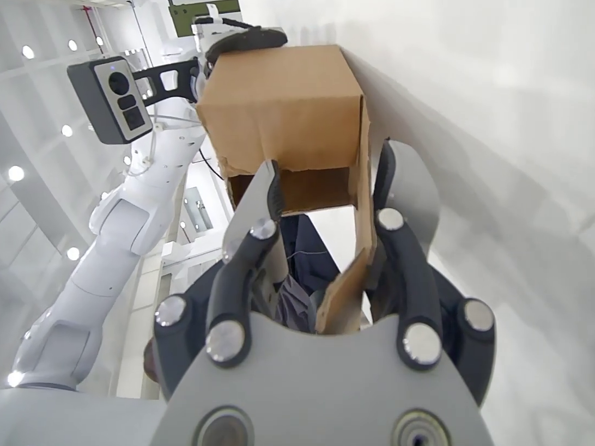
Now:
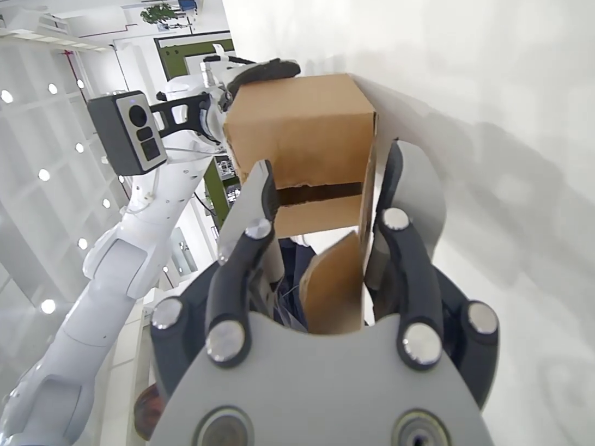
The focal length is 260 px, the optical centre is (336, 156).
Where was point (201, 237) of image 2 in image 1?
[217, 196]
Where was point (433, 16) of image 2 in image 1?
out of view
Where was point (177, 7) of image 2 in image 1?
out of view
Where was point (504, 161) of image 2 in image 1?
[482, 163]
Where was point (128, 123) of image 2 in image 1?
[108, 91]
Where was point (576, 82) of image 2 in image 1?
[571, 79]
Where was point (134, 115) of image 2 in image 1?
[115, 82]
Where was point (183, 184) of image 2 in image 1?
[180, 151]
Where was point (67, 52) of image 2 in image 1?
[86, 7]
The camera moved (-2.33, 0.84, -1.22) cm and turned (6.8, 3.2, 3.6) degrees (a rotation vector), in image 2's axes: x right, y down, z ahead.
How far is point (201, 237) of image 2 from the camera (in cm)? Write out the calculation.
Same point in image 1: (217, 196)
Lens distortion: small
Without the rotation = (217, 196) rotated by (-6.8, -3.2, -3.6) degrees = (199, 238)
Disparity in x = 199 − 201 = -2 px, too small to triangulate
Depth by eye ≈ 559.9 cm
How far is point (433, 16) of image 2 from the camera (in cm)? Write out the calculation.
Same point in image 1: out of view, so can't triangulate
Depth by eye ≈ 11.7 cm
